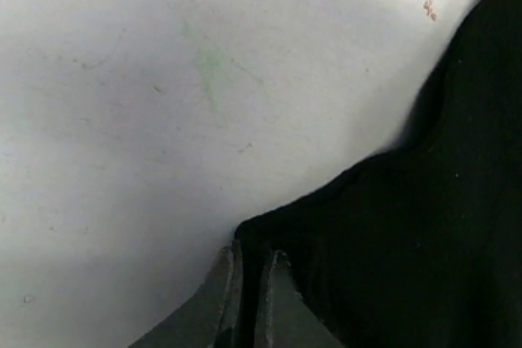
For the fingers to line up with the black sock at 422,253, the hand should shift 1.9 inches to the right.
Along where the gripper points, the separation between its tips and the black sock at 422,253 is 0.7 inches.
